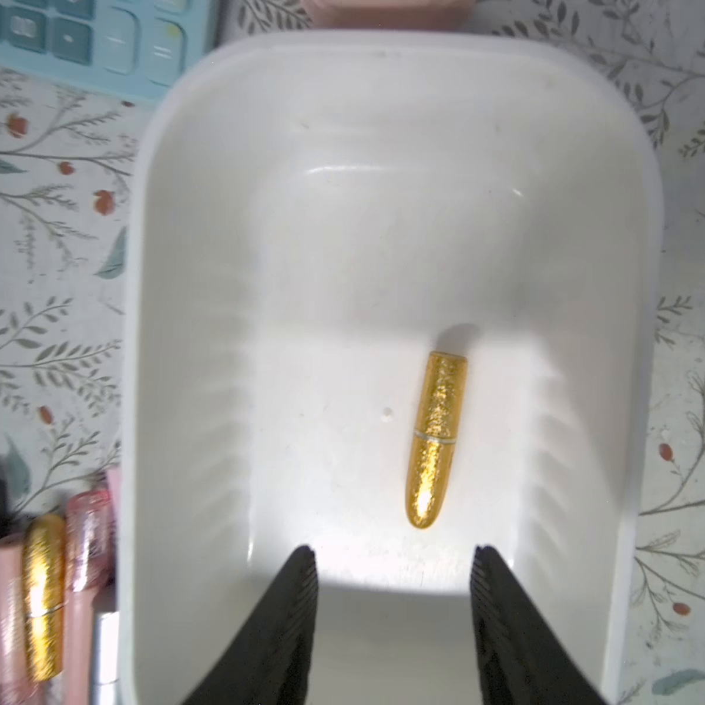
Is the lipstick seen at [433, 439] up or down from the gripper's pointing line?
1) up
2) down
2) down
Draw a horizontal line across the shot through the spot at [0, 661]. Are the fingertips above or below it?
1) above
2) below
1) above
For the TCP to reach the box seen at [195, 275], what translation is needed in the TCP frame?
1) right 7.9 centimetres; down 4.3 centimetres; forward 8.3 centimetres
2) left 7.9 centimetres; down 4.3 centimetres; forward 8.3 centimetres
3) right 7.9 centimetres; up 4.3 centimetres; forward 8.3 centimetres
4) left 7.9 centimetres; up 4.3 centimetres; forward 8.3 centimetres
4) left 7.9 centimetres; up 4.3 centimetres; forward 8.3 centimetres
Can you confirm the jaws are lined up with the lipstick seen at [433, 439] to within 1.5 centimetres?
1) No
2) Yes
1) No
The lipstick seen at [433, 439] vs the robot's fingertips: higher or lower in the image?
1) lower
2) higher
2) higher
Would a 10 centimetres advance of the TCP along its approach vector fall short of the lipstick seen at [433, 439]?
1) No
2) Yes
1) No
